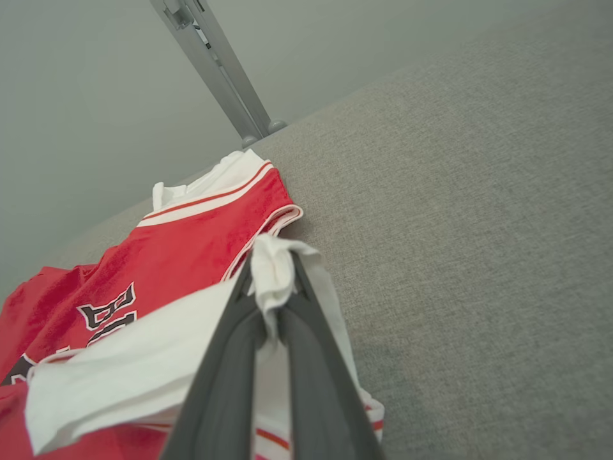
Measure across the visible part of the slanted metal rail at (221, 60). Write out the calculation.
Actual size ~ 7.7 cm
Edges: (199, 75), (234, 52)
Apparent size = sqrt((234 - 199)**2 + (75 - 52)**2) = 42 px
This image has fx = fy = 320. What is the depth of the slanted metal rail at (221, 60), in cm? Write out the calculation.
Distance from the camera = focal length * actual size / apparent size = 320 * 7.7 / 42 = 58.7 cm
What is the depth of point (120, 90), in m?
0.60
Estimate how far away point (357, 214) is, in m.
0.22
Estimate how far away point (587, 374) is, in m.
0.12
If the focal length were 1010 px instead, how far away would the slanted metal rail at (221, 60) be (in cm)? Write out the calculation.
Distance from the camera = focal length * actual size / apparent size = 1010 * 7.7 / 42 = 185.2 cm
